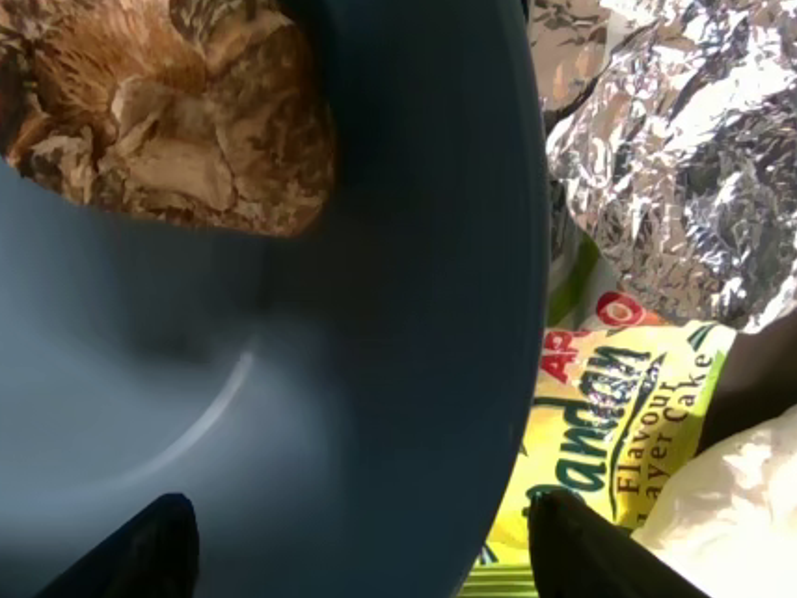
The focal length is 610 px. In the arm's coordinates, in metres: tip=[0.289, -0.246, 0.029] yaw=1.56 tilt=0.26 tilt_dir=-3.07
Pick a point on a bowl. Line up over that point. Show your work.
Bowl: pixel (47, 362)
Where the gripper would land: (358, 511)
Offset right in the image ≈ -0.068 m
Offset up in the image ≈ 0.015 m
Image right, in the arm's axes = (cos(yaw), sin(yaw)) = (cos(1.56), sin(1.56)) = (0.011, 1.000)
Image up, in the arm's axes = (-sin(yaw), cos(yaw)) = (-1.000, 0.011)
Move = offset right × image right + offset up × image up = -0.068 × (0.011, 1.000) + 0.015 × (-1.000, 0.011) = (-0.016, -0.068) m
New position = tip + move = (0.289, -0.246) + (-0.016, -0.068) = (0.273, -0.314) m
Distance to move = √((-0.016)² + (-0.068)²) = 0.070 m
Lined up to begin with (within 0.02 m)? 0.070 ≥ 0.02, so no
